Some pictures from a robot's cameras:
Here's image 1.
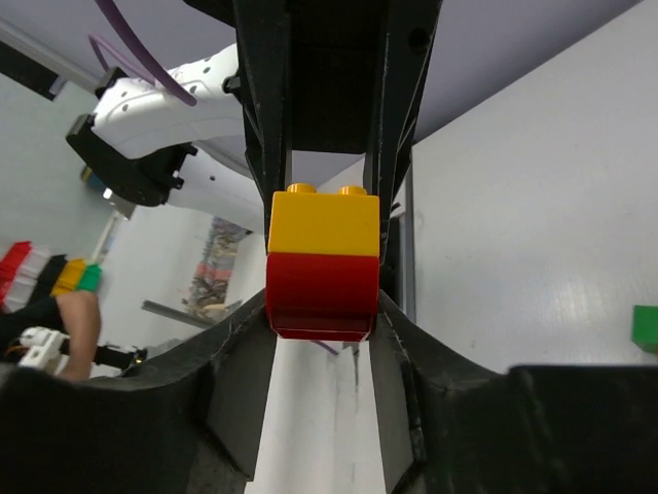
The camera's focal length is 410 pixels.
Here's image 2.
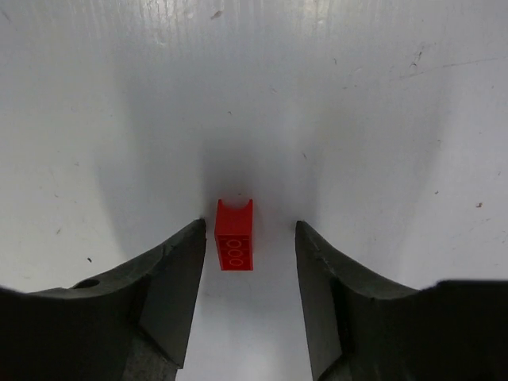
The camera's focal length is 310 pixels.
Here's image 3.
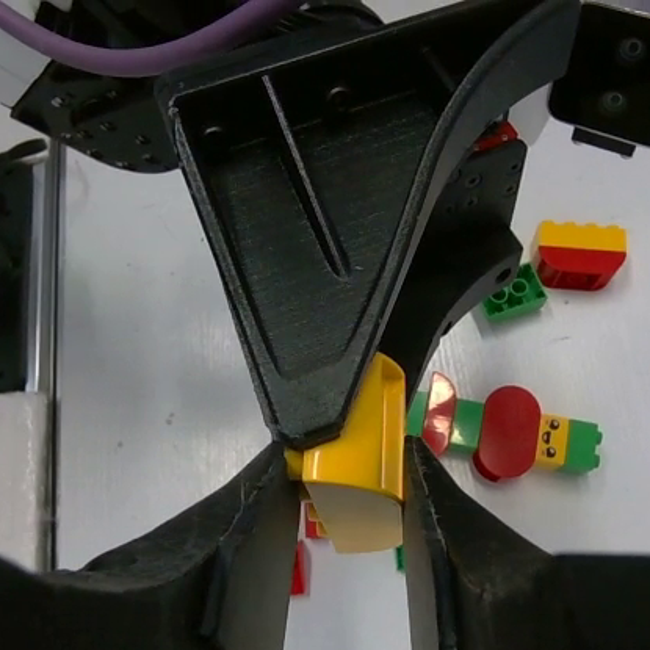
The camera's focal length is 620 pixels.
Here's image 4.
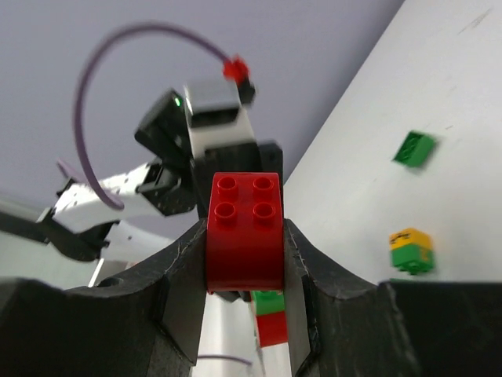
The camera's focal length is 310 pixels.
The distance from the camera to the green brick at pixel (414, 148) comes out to 40.4 cm.
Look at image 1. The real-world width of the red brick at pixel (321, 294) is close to 3.1 cm.
